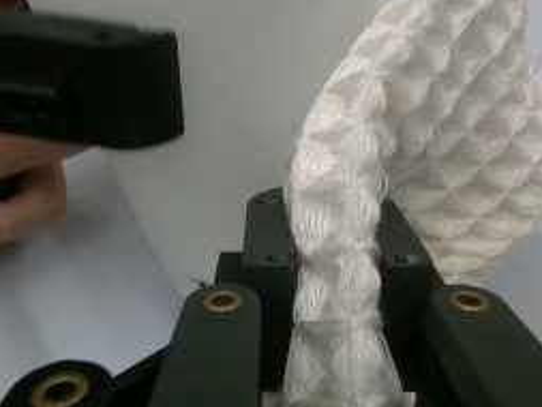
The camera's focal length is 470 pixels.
Query: How far back from the lens is the point at x=101, y=67, in cm? Roughly is fine.
Result: 8 centimeters
Query: What's the distance to the cloth @ x=425, y=148 from the camera position, in cm? Roughly is fine.
Result: 12 centimeters
Query: What's the distance to the point at x=440, y=221 from the camera position, in cm? Roughly is fine.
Result: 13 centimeters
Query: How far into the scene is the point at x=114, y=337, counting from the camera, in cm? Roughly is fine.
Result: 18 centimeters
Query: Next: the point at x=93, y=52 or the point at x=35, y=238, which is closer to the camera?
Result: the point at x=93, y=52
Query: Need depth of the point at x=388, y=232 from the camera. Use cm. Roughly is fine.
Result: 9 centimeters
